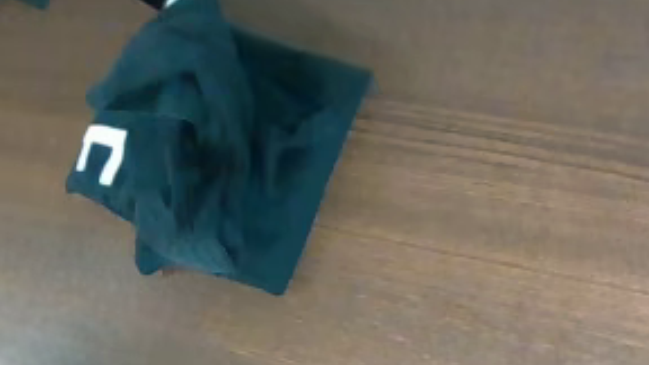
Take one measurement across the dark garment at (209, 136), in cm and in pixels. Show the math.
Physical size ~ 20.5 cm
Edge pixels: (157, 268), (251, 34)
Size in pixels = sqrt((251 - 157)**2 + (268 - 34)**2) = 252 px
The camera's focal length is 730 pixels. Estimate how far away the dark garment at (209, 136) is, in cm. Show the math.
Distance = focal length * physical size / size in pixels = 730 * 20.5 / 252 = 59.4 cm
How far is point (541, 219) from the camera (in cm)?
47.2
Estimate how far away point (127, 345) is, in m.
0.559
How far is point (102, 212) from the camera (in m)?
0.613
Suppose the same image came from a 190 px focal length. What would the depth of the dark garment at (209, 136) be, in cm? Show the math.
Distance = focal length * physical size / size in pixels = 190 * 20.5 / 252 = 15.5 cm
